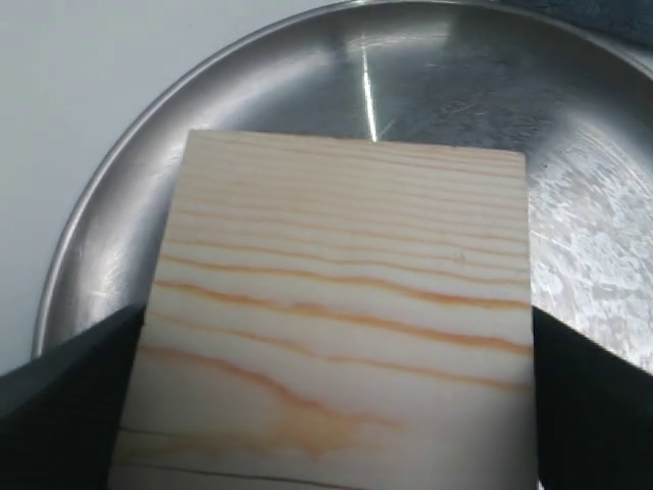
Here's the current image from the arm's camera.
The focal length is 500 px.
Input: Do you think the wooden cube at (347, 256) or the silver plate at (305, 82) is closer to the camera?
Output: The nearer one is the wooden cube.
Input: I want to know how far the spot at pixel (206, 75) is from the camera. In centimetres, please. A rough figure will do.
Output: 20cm, roughly.
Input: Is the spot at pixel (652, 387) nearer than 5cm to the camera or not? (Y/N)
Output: N
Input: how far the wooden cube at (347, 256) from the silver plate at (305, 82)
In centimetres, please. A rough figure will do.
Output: Roughly 12cm in a straight line.
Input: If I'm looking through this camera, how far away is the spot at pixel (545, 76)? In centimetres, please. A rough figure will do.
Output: Depth: 20cm.
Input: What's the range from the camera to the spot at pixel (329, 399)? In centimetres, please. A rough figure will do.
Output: Its depth is about 10cm.
